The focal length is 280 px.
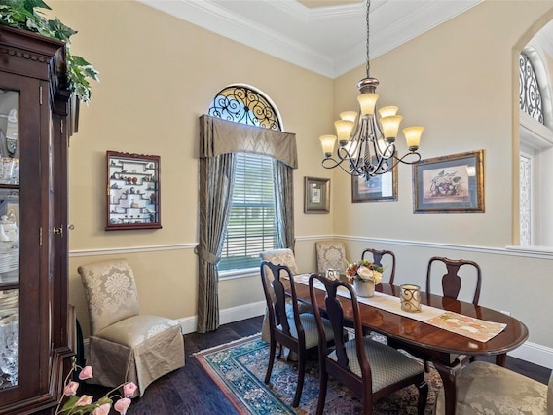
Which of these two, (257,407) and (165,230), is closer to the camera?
(257,407)

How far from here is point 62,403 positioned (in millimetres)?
1491

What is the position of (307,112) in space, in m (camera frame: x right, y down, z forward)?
(0.49, -1.49, 4.37)

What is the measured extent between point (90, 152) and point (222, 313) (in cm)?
232

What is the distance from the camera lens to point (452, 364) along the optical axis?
1445mm

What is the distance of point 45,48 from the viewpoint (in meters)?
1.07

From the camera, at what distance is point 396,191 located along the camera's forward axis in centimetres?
372

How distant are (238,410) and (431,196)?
299cm

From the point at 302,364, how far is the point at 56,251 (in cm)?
176

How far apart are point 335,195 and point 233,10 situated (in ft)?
9.65

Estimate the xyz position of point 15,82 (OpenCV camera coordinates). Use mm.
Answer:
(-931, -446, 1022)

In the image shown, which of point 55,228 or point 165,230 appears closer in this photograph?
point 55,228

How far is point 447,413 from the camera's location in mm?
1450

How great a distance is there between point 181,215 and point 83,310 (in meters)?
1.28

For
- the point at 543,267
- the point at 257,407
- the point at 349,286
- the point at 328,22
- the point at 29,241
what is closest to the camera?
the point at 29,241

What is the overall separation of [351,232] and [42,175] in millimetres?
3908

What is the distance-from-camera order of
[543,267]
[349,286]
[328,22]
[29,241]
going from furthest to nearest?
1. [328,22]
2. [543,267]
3. [349,286]
4. [29,241]

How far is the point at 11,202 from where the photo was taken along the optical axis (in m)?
1.05

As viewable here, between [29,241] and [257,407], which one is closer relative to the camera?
[29,241]

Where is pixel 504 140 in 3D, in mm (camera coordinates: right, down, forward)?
(2301, -670, 2757)

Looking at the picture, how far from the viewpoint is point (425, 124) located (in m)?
3.41

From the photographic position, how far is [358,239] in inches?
166

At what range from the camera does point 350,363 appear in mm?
1712
